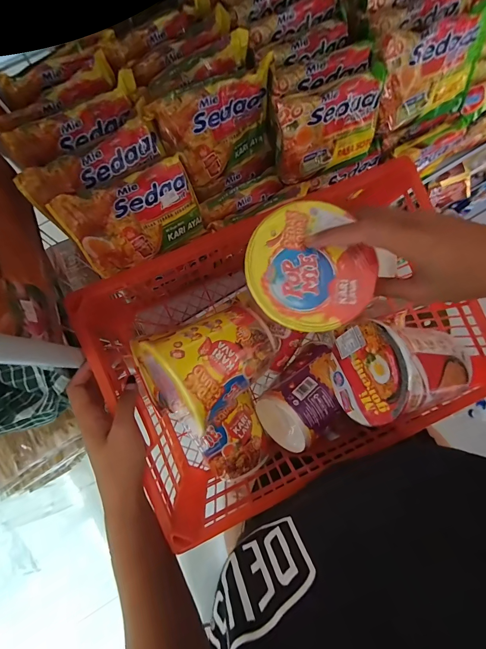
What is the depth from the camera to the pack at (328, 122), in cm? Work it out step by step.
Opposite edges: (378, 62), (283, 182)
Real span parallel to the image plane: about 18.4 cm
Span in pixels = sqrt((378 - 283)^2 + (182 - 62)^2) = 153 px
Focal length: about 310 px
Depth = focal length * real span / span in pixels = 310 * 18.4 / 153 = 37.3 cm
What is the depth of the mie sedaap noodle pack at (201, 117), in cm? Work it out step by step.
Opposite edges: (144, 112), (272, 56)
Real span parallel to the image plane: about 16.9 cm
Span in pixels = sqrt((272 - 144)^2 + (112 - 56)^2) = 140 px
Depth = focal length * real span / span in pixels = 310 * 16.9 / 140 = 37.4 cm
